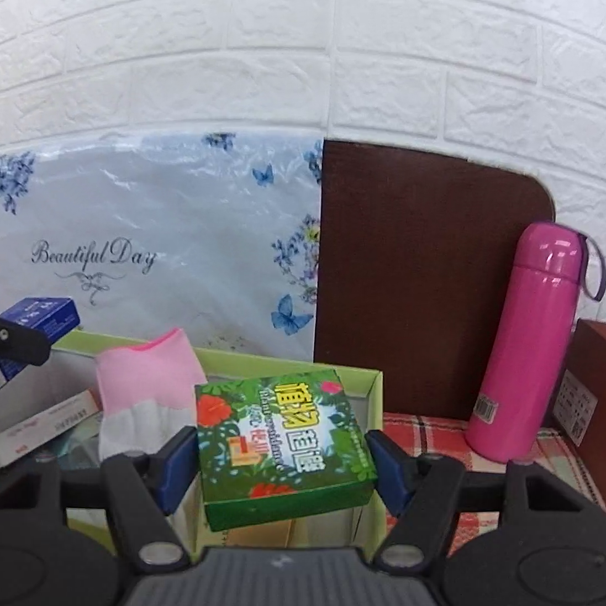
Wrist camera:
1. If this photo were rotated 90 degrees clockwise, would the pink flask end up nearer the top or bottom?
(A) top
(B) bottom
(B) bottom
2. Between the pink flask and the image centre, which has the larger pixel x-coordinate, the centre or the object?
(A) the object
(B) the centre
(A) the object
